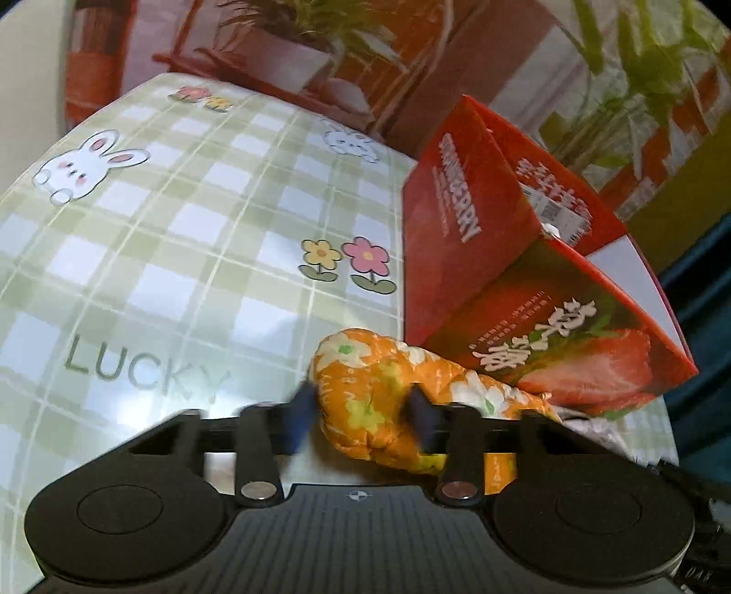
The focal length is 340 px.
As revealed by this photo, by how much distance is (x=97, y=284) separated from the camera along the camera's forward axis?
157 mm

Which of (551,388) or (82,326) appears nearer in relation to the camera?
(82,326)

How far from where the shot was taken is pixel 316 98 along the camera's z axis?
1.603 ft

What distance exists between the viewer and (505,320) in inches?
7.26

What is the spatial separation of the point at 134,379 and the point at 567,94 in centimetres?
65.4

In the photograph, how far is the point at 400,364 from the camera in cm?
15.9

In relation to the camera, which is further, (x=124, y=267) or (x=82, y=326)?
(x=124, y=267)

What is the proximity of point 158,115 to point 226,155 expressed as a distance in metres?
0.103

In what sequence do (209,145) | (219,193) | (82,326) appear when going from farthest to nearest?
(209,145) → (219,193) → (82,326)

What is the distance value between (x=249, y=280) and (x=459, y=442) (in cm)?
17.0

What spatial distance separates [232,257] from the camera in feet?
0.700

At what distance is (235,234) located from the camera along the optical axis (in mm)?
225

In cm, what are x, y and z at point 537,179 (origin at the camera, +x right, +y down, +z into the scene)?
(20.4, -14.4, 33.2)

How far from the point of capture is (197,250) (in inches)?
7.99

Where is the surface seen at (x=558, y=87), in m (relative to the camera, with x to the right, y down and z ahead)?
(0.326, -0.358, 0.399)

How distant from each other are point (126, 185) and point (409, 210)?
25.3cm

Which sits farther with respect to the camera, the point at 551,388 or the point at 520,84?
the point at 520,84

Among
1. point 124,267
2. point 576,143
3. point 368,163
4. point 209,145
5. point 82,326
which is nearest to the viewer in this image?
point 82,326

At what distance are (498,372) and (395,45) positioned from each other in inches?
19.01

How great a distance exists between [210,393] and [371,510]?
0.435 feet

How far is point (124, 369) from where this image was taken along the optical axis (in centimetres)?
14.3

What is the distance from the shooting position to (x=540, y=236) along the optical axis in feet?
0.455

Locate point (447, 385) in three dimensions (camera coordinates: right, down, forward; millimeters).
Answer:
(47, 43, 175)
